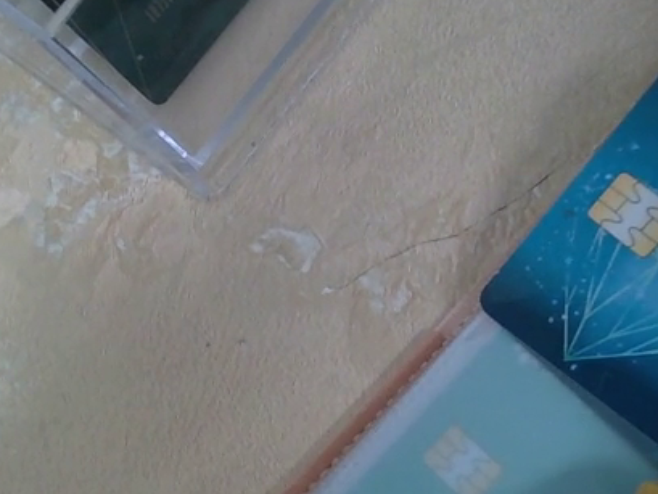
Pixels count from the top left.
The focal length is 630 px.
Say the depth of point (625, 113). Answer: Point (625, 113) sits about 126 mm away.
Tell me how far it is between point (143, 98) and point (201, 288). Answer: They're about 47 mm apart.
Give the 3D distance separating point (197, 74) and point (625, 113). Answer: Just about 92 mm.
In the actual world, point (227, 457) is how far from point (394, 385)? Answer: About 36 mm, straight-line.
